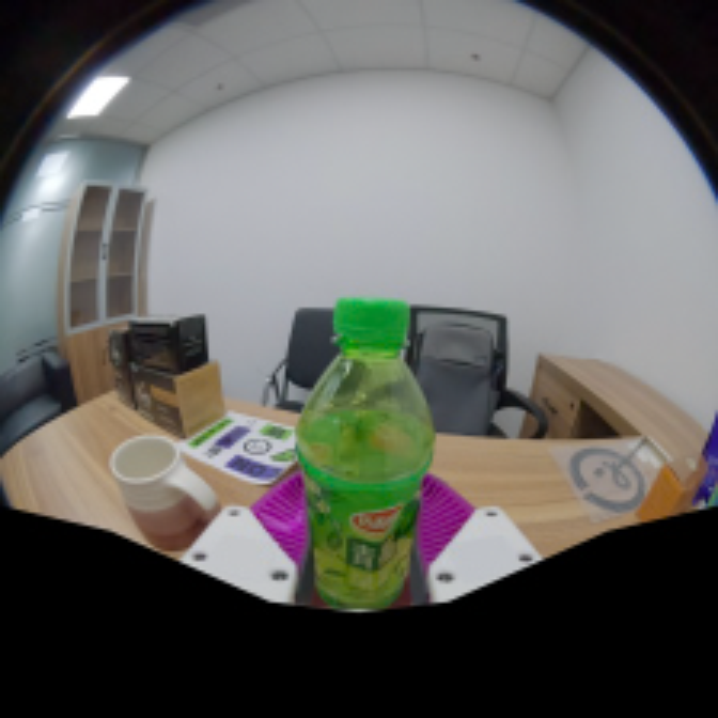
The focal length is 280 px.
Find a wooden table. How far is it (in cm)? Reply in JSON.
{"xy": [514, 482], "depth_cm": 28.2}
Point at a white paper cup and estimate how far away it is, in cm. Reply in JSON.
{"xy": [149, 488], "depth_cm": 14.1}
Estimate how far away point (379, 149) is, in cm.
126.5
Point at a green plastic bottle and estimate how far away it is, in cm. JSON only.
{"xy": [360, 450], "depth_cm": 8.6}
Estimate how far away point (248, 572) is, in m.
0.06
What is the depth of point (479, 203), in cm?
123.6
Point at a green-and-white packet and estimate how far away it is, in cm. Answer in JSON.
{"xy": [235, 447], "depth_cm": 33.7}
